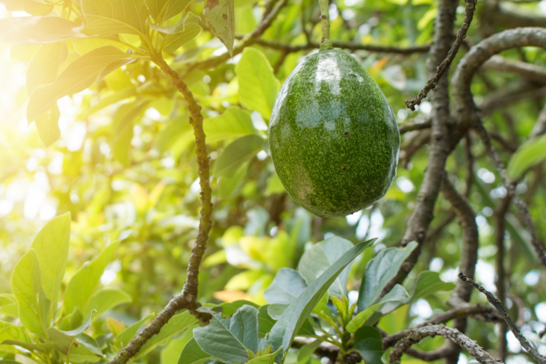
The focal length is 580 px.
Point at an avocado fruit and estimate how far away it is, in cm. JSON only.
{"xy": [333, 135], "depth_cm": 41.7}
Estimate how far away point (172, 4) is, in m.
0.435
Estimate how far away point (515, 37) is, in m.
0.585
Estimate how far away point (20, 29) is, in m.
0.390
